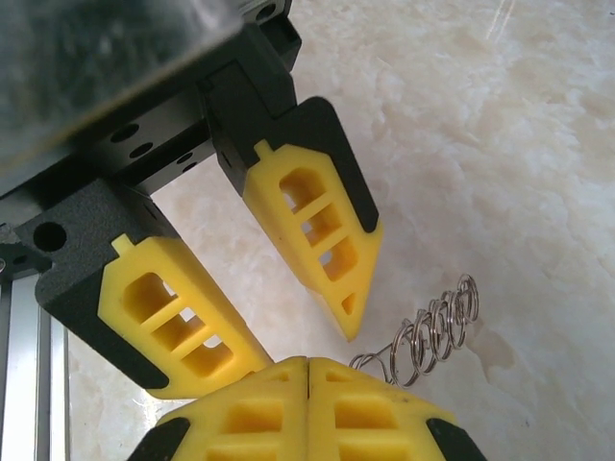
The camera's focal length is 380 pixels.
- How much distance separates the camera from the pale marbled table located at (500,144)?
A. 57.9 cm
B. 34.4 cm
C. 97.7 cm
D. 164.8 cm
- B.
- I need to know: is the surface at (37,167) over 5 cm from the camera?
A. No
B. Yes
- B.
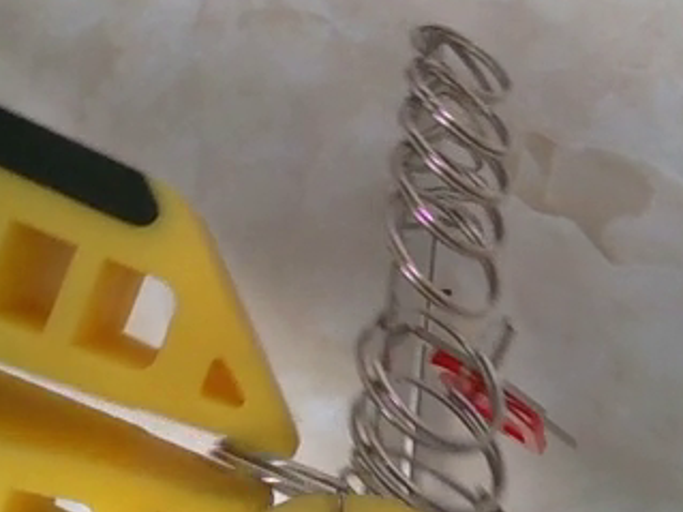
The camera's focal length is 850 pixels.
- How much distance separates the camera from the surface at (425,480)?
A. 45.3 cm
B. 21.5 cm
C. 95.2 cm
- B.
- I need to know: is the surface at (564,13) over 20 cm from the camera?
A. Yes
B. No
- A.
